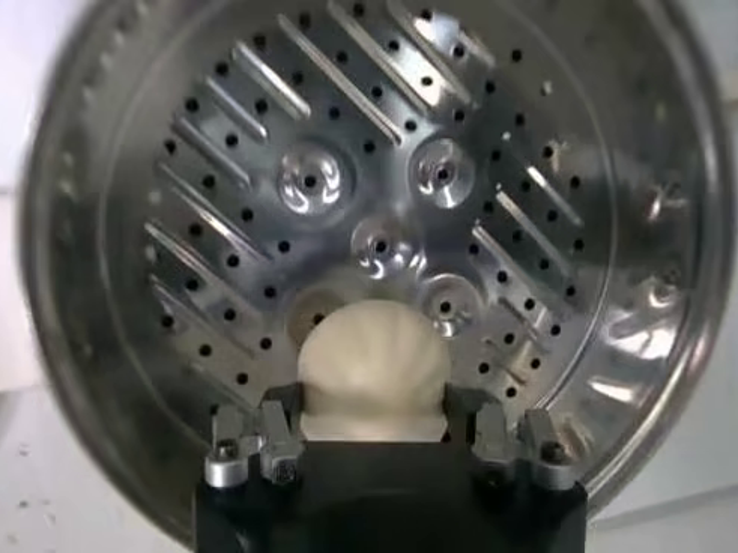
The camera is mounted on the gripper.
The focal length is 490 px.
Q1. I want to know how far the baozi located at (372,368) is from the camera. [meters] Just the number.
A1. 0.22

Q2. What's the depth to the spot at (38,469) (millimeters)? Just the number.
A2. 381

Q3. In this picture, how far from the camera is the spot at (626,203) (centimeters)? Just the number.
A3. 28

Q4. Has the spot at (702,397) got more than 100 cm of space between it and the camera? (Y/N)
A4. N.

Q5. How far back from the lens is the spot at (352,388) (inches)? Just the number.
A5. 9

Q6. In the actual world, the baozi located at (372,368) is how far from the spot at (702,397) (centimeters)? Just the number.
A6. 46

